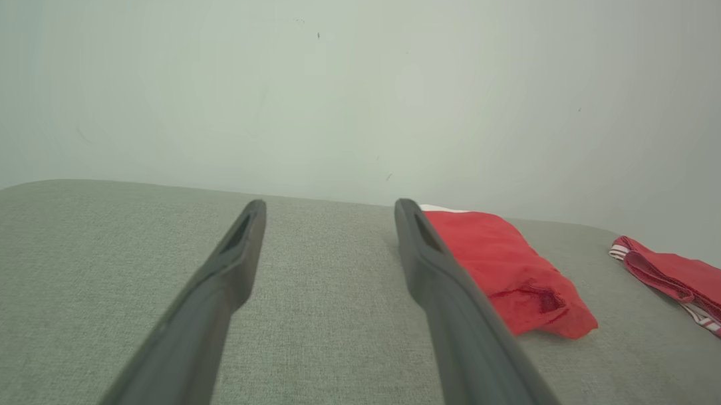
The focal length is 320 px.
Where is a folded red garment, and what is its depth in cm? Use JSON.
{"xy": [503, 270], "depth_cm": 28.9}
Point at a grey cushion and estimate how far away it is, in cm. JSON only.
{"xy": [33, 292], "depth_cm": 25.9}
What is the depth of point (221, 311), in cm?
7.2
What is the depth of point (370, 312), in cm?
29.3
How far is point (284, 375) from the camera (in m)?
0.23
